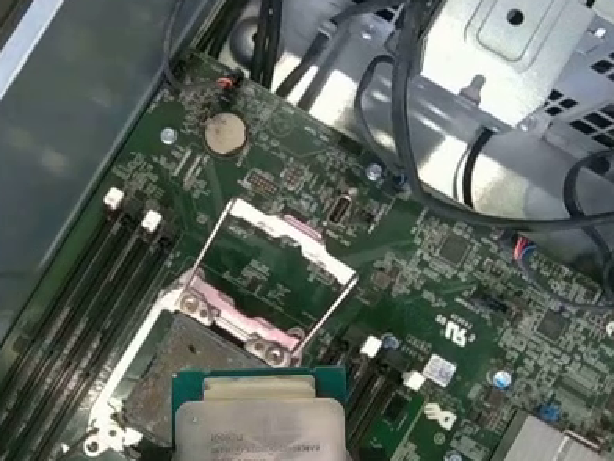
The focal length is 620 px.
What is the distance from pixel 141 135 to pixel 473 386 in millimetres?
199

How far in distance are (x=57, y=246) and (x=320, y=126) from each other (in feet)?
0.458

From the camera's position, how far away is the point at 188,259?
0.294 m

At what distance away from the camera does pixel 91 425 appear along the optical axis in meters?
0.282

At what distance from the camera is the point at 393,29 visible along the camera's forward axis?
1.051ft

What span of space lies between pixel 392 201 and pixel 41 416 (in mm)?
196

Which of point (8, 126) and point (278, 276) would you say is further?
point (278, 276)

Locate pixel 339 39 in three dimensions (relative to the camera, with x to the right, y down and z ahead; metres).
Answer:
(0.016, -0.098, 0.325)

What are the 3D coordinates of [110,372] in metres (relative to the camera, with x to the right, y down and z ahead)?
(-0.093, 0.067, 0.285)

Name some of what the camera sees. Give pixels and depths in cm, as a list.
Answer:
- cpu cover (320, 257): 29.7 cm

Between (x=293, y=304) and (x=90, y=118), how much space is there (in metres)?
0.128

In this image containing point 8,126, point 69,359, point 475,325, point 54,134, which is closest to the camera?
point 8,126

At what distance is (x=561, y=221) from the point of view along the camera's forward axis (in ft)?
0.981

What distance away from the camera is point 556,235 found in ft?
1.067

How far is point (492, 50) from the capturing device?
0.759ft

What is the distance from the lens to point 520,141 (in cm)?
33.1

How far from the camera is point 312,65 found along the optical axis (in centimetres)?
32.3

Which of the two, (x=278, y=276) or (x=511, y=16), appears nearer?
(x=511, y=16)
